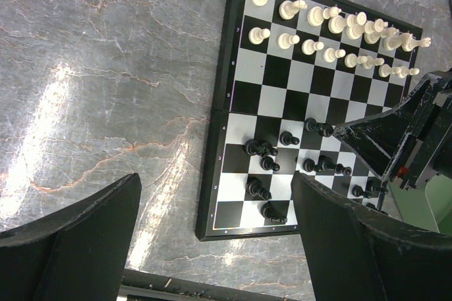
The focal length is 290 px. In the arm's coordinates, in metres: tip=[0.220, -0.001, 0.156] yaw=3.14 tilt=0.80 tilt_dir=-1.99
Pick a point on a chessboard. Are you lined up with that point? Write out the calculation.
Chessboard: at (281, 87)
Where the gripper would land, going straight down: (159, 139)
Gap right in the image ≈ 0.130 m
Gap up in the image ≈ 0.052 m
Image right, in the arm's axes = (cos(yaw), sin(yaw)) = (cos(3.14), sin(3.14)) = (-1.000, 0.002)
Image up, in the arm's axes = (-sin(yaw), cos(yaw)) = (-0.002, -1.000)
Move = gap right * image right + gap up * image up = 0.130 * (-1.000, 0.002) + 0.052 * (-0.002, -1.000) = (-0.130, -0.052) m
Goal = tip + move = (0.220, -0.001) + (-0.130, -0.052) = (0.090, -0.053) m
Length of the move = sqrt((-0.130)^2 + (-0.052)^2) = 0.140 m
Lined up (within 0.02 m)? 0.140 >= 0.02, so no
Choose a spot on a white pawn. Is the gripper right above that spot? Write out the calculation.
White pawn: at (310, 47)
Where the gripper would land, going straight down: (159, 139)
Gap right in the image ≈ 0.162 m
Gap up in the image ≈ 0.095 m
Image right, in the arm's axes = (cos(yaw), sin(yaw)) = (cos(3.14), sin(3.14)) = (-1.000, 0.002)
Image up, in the arm's axes = (-sin(yaw), cos(yaw)) = (-0.002, -1.000)
Move = gap right * image right + gap up * image up = 0.162 * (-1.000, 0.002) + 0.095 * (-0.002, -1.000) = (-0.162, -0.095) m
Goal = tip + move = (0.220, -0.001) + (-0.162, -0.095) = (0.058, -0.096) m
Length of the move = sqrt((-0.162)^2 + (-0.095)^2) = 0.188 m
Lined up (within 0.02 m)? 0.188 >= 0.02, so no
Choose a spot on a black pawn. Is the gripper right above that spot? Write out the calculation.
Black pawn: at (287, 139)
Where the gripper would land, going straight down: (159, 139)
Gap right in the image ≈ 0.140 m
Gap up in the image ≈ -0.006 m
Image right, in the arm's axes = (cos(yaw), sin(yaw)) = (cos(3.14), sin(3.14)) = (-1.000, 0.002)
Image up, in the arm's axes = (-sin(yaw), cos(yaw)) = (-0.002, -1.000)
Move = gap right * image right + gap up * image up = 0.140 * (-1.000, 0.002) + (-0.006) * (-0.002, -1.000) = (-0.140, 0.006) m
Goal = tip + move = (0.220, -0.001) + (-0.140, 0.006) = (0.080, 0.005) m
Length of the move = sqrt((-0.140)^2 + 0.006^2) = 0.140 m
Lined up (within 0.02 m)? 0.140 >= 0.02, so no
